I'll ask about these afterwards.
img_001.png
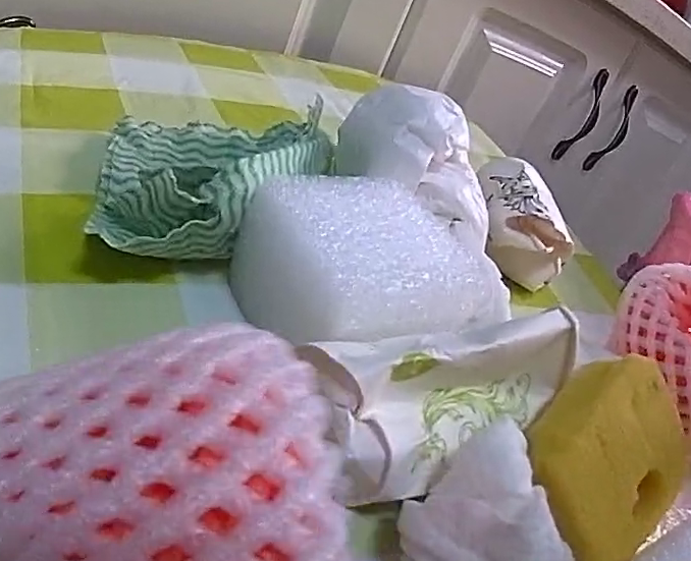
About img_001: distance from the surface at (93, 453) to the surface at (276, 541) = 35mm
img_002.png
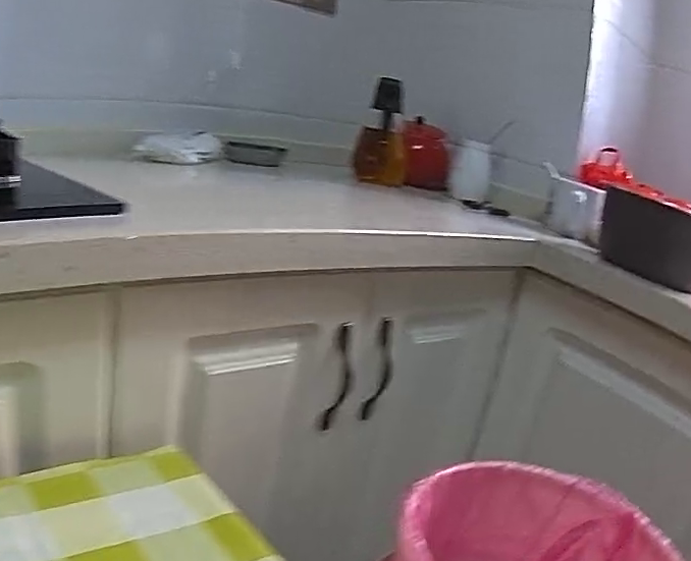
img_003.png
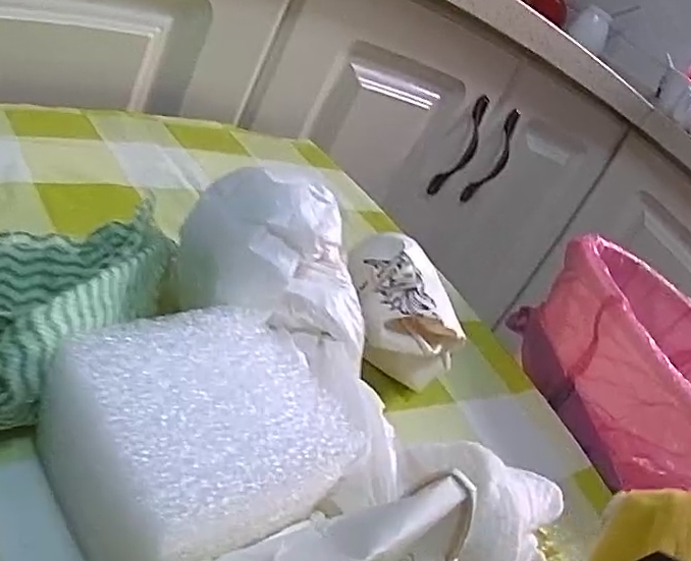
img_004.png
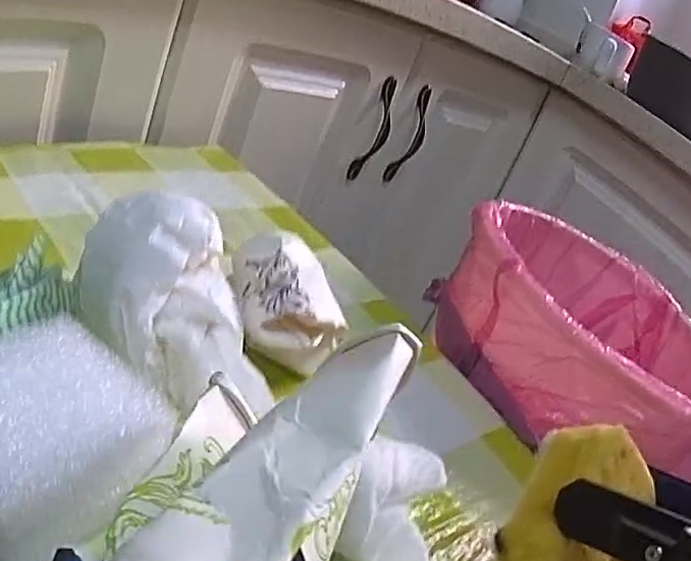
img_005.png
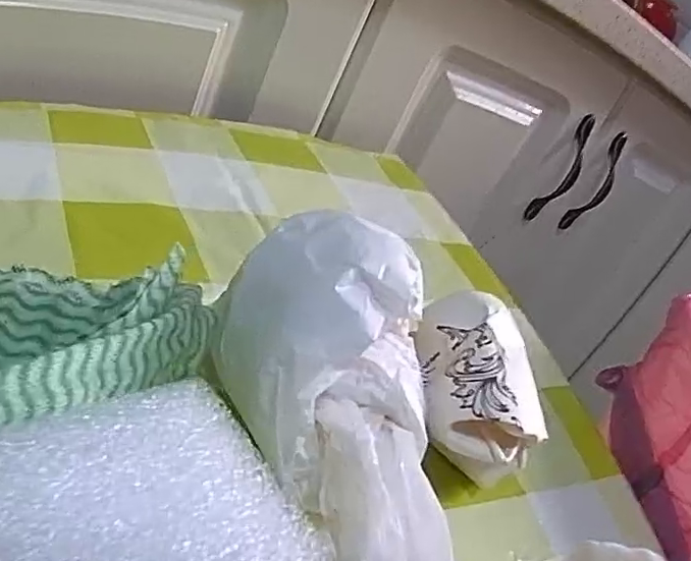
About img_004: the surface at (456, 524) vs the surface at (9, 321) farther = the surface at (456, 524)
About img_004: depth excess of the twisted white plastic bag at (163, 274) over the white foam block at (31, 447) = 82mm
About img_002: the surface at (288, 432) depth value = 679mm
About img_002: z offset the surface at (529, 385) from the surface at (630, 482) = 130mm
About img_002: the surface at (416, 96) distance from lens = 1295mm
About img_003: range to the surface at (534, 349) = 413mm
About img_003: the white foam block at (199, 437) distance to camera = 144mm
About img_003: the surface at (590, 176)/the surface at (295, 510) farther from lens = the surface at (590, 176)
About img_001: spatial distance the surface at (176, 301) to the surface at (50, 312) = 47mm
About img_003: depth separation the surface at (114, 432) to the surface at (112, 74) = 279mm
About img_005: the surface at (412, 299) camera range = 188mm
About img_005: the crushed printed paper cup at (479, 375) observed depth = 207mm
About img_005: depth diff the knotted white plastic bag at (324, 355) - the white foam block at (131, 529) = 62mm
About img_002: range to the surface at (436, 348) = 818mm
